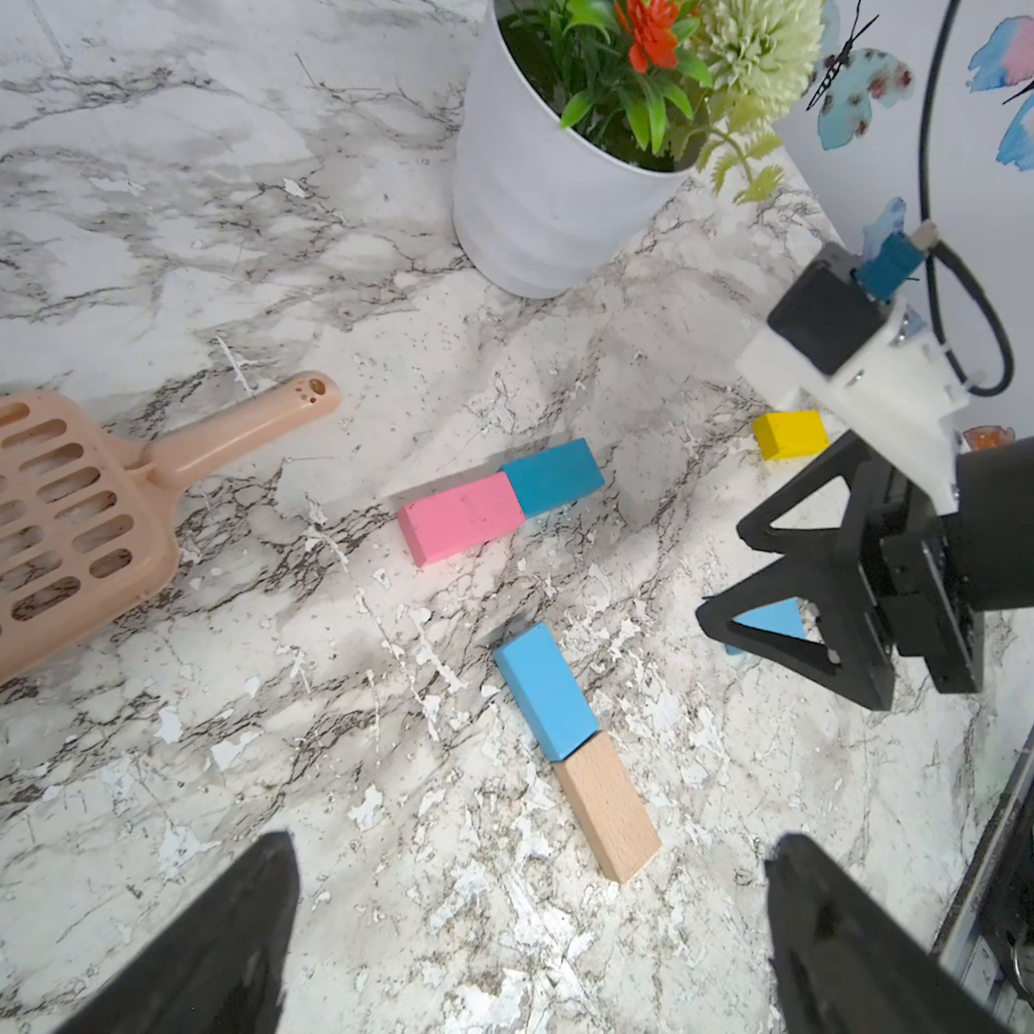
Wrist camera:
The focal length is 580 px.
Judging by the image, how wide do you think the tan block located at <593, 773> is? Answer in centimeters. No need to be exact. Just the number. 3
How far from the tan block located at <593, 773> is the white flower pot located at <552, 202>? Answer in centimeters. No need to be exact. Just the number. 27
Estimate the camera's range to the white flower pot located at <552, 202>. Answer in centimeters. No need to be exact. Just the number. 30
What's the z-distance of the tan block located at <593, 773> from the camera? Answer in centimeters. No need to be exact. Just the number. 28
